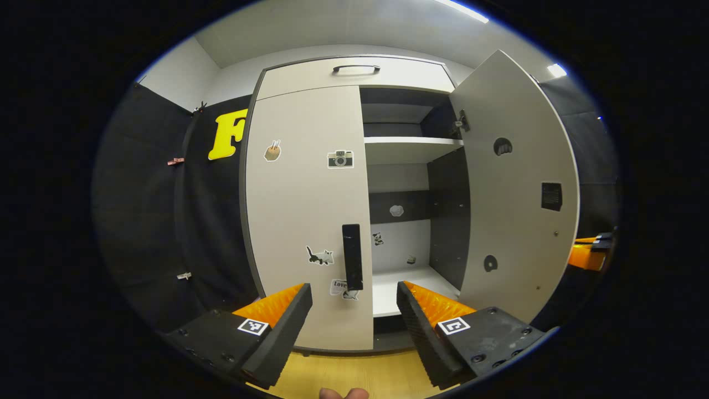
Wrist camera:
What's the z-distance of the shoe cabinet at [310, 221] from the camera? No need to be exact. Use a full sentence.
The shoe cabinet at [310, 221] appears at a camera distance of 32 centimeters.
Give me the range from the camera to the spot at pixel [287, 265]. No need to be exact. Use a full sentence.
The camera's distance to the spot at pixel [287, 265] comes out to 33 centimeters.
Depth check: is the spot at pixel [449, 274] in front of the spot at pixel [395, 193] from the camera's point of view?
yes
